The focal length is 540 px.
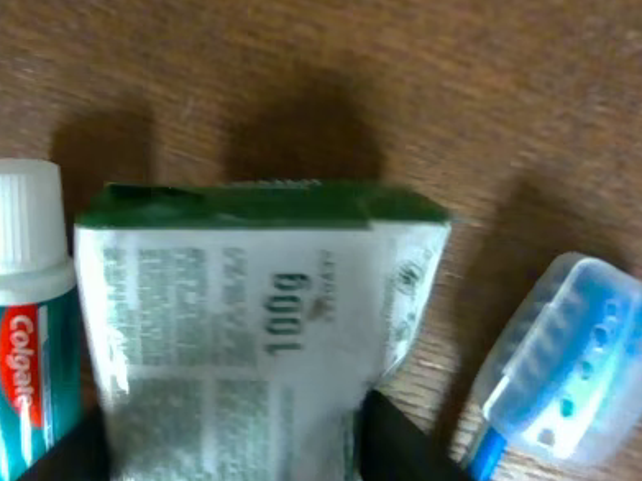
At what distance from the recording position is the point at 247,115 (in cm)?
10.2

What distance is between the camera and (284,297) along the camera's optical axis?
0.242ft

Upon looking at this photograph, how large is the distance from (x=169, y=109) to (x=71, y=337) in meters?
0.047

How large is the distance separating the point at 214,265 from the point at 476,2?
2.69 inches

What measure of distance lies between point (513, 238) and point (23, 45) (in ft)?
0.339

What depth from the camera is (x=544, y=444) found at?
10.0 centimetres

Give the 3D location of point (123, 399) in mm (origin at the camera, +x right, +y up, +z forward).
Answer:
(-28, -23, 74)

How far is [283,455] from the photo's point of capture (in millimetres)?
79

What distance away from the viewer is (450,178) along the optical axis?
10.7 centimetres

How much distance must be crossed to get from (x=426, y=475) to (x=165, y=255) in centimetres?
4.3

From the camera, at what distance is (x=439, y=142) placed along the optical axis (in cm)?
10.5

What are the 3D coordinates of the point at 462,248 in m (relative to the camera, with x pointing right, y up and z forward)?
(0.027, -0.002, 0.110)

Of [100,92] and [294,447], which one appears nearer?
[294,447]

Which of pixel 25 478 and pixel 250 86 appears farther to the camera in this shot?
pixel 250 86

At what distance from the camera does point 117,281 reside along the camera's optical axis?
0.231 ft

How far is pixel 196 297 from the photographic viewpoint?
72 mm

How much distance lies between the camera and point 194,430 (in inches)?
2.98

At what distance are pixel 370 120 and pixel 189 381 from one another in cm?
5.9

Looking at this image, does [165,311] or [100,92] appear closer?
[165,311]

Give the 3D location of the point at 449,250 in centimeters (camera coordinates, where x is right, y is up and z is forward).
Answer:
(2.5, -0.2, 11.0)

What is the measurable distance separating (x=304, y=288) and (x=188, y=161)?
44 mm
